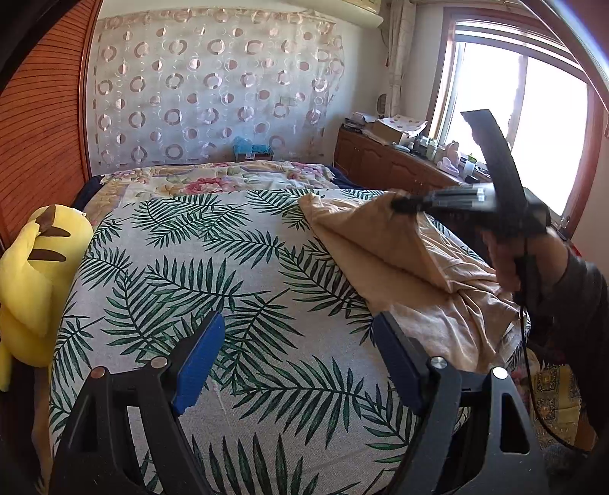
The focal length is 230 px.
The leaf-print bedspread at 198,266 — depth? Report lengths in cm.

I'd estimate 24.9cm.

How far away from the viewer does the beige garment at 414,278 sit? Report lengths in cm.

It's roughly 27.8cm from the lens.

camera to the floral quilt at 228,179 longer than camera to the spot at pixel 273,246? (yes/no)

yes

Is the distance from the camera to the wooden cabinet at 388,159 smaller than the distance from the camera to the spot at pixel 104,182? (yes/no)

no

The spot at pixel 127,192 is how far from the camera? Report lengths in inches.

Looks like 30.8in.

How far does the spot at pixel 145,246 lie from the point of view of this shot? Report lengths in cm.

Close to 25.7cm.

